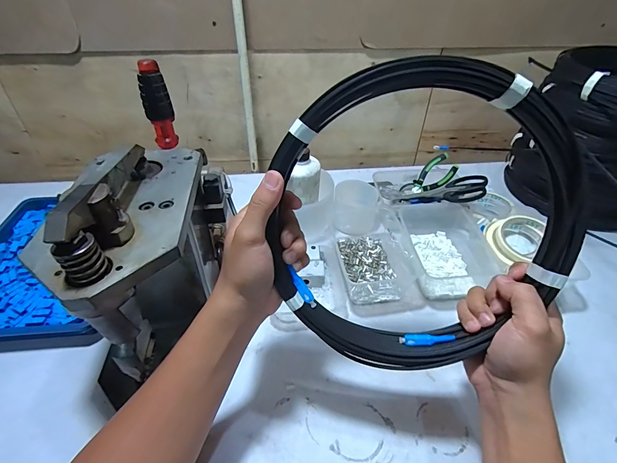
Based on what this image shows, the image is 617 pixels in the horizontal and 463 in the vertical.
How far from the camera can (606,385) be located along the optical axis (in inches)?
16.64

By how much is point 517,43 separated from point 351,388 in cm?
86.7

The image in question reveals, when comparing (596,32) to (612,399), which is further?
(596,32)

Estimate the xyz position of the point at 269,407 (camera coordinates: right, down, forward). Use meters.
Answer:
(-0.048, 0.215, 0.405)

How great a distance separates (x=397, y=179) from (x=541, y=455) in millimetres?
516

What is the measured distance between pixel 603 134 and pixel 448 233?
0.291 metres

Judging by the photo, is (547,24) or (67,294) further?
(547,24)

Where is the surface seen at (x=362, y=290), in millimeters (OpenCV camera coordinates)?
(87, 95, 530)

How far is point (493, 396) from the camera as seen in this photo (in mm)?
298

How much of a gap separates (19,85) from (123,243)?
688 millimetres

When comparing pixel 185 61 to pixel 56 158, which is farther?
pixel 56 158

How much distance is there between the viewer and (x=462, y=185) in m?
0.608

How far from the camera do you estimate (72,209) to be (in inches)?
9.88

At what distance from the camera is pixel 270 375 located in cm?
43.1

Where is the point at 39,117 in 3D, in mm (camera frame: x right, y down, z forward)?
(-626, -264, 772)

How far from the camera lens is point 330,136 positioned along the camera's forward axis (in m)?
0.886

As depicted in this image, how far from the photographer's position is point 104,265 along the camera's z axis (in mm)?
273

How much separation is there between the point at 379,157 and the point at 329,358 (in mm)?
655

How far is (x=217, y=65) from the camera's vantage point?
746 mm

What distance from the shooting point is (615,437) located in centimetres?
37.7

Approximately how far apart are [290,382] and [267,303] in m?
0.169

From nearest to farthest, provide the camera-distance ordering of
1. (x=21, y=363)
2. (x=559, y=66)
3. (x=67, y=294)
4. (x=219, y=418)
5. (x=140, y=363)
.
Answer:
(x=67, y=294) < (x=140, y=363) < (x=219, y=418) < (x=21, y=363) < (x=559, y=66)

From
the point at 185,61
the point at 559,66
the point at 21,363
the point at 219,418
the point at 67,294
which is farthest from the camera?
the point at 185,61
